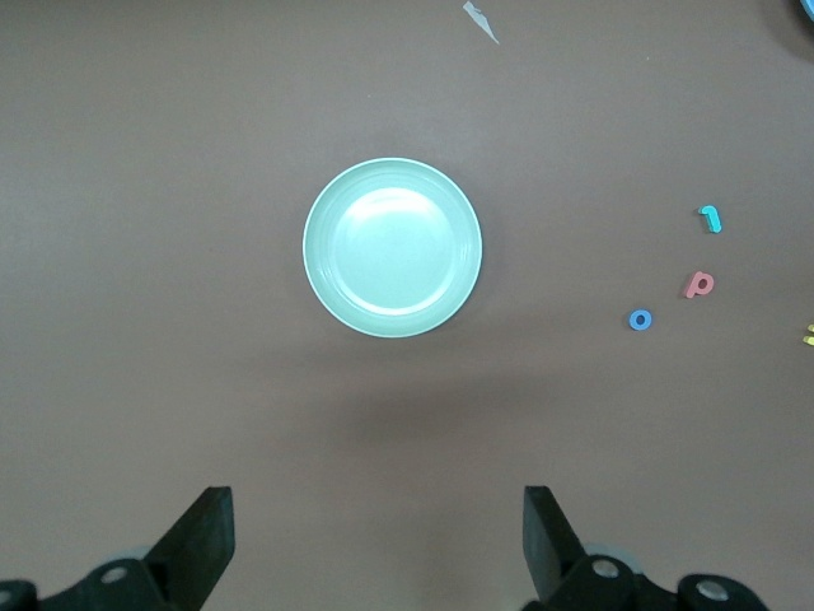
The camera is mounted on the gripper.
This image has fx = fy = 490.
- Vertically, in the gripper's view, how far is the green plate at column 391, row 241 from the jaws' center line (metres)? Round it.
- 0.11 metres up.
- Give the along-axis distance from the fingertip plane to the green plate. (Unit: metres) Round it.
- Roughly 0.41 metres.
